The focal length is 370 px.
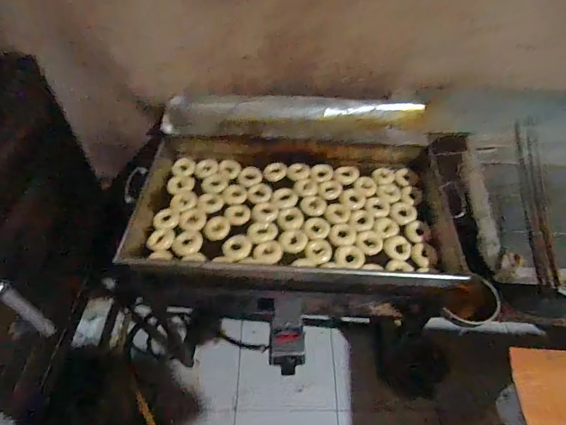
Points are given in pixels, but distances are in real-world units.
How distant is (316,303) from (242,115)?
661mm

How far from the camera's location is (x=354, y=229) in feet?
3.424

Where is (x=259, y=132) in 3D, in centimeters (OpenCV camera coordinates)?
(-7.9, -27.3, 125.6)

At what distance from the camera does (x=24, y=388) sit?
826mm

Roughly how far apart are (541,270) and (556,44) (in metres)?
0.750

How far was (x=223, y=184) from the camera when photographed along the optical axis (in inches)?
45.19

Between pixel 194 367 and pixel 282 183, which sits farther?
pixel 194 367

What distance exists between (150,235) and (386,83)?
843mm

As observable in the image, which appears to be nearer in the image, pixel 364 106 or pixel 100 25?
pixel 100 25

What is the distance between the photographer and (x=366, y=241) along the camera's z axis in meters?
1.015

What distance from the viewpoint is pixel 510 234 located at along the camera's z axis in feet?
3.354

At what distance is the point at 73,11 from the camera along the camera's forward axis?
96.5cm

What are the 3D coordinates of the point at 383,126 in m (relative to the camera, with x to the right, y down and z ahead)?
(0.314, -0.270, 1.151)

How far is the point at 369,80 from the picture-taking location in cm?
114.9

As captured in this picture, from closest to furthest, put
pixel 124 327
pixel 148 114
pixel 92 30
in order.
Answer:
pixel 92 30, pixel 148 114, pixel 124 327

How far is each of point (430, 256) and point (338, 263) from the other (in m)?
0.248

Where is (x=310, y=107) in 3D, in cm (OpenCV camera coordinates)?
(9.0, -34.7, 121.6)

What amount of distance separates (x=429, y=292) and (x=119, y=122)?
3.743ft

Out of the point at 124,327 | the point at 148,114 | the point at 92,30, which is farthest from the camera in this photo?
the point at 124,327

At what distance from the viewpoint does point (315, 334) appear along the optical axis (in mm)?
1599

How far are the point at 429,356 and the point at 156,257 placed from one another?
0.975 m

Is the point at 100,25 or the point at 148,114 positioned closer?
the point at 100,25

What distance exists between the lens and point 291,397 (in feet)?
4.843
